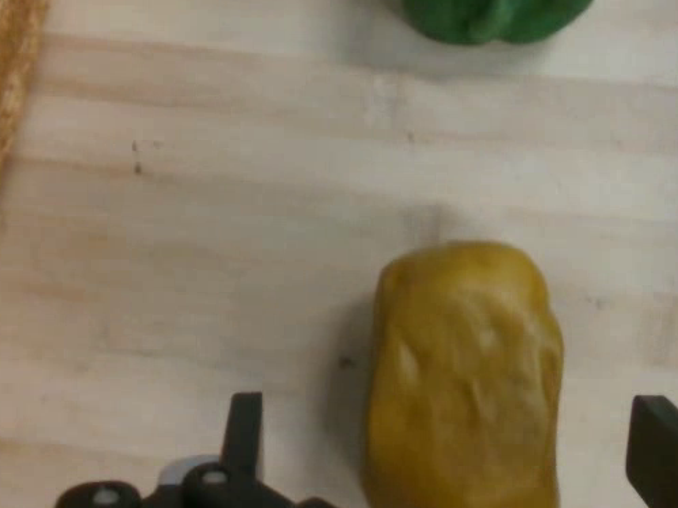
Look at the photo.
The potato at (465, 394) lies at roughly 8.2 in from the camera.
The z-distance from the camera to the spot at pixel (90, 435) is 10.1 in.
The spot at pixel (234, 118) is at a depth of 11.2 in.
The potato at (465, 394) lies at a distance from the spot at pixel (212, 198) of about 4.5 in.
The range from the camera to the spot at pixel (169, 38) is 11.5 in.
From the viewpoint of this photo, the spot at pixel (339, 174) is 10.9 in away.
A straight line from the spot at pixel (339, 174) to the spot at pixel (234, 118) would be 1.7 in long.
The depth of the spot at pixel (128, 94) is 11.3 in.
